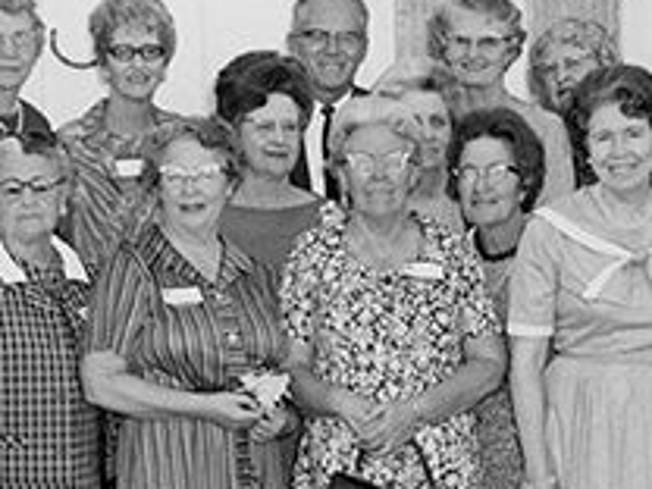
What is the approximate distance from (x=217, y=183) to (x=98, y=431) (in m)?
0.65

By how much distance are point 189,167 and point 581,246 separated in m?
0.91

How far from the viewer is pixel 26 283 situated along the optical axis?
17.6 ft

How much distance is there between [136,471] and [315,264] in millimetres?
625

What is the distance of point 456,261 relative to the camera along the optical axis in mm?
5432

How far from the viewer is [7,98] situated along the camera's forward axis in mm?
6258

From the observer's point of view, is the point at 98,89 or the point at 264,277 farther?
the point at 98,89

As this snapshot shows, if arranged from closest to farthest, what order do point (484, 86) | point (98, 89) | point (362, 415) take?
point (362, 415) → point (484, 86) → point (98, 89)

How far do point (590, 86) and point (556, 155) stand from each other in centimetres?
72

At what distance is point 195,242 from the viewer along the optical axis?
5.39 meters

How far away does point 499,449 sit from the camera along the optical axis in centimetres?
561

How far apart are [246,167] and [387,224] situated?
610mm

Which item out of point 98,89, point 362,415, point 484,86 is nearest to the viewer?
point 362,415

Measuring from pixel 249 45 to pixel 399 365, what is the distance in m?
2.52

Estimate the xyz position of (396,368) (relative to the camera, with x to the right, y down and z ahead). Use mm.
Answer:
(161, 282, 5355)

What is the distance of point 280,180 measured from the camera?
5.92 meters

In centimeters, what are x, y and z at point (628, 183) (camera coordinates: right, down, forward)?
(70, -14, 540)

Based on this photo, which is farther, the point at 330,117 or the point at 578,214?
the point at 330,117

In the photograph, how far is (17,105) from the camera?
250 inches

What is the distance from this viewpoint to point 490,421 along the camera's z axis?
5.62 metres

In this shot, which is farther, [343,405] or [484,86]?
[484,86]

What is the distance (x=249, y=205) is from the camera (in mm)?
5871

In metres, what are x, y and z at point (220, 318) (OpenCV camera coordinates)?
(-0.24, 0.17, 5.32)
